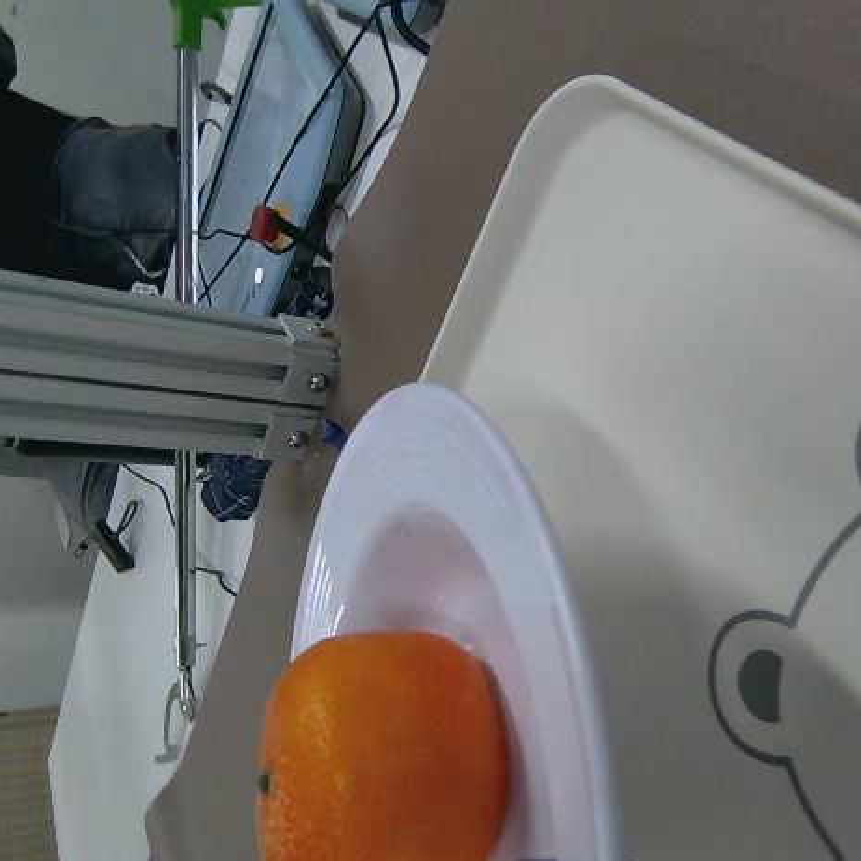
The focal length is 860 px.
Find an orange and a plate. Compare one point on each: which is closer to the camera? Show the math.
Orange: at (382, 735), depth ≈ 17.8 cm
Plate: at (433, 539), depth ≈ 22.3 cm
Compare the depths: 17.8 < 22.3
Closer: orange
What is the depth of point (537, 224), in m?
0.296
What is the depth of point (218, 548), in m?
0.838
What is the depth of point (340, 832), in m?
0.172
